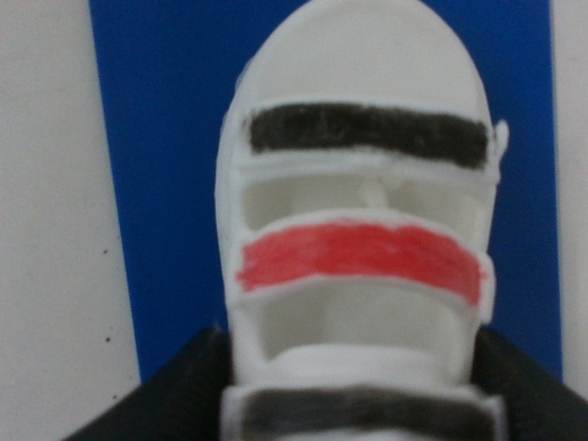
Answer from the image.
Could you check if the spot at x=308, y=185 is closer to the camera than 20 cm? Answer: yes
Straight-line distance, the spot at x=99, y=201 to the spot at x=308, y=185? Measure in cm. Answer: 6.3 cm
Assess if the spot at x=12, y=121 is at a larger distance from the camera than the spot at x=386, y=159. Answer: yes
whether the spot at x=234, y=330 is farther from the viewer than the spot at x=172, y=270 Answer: no
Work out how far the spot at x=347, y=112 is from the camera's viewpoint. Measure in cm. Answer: 9.7 cm
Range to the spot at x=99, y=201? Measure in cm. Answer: 13.7 cm
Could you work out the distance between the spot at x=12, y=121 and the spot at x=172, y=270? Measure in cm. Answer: 5.1 cm
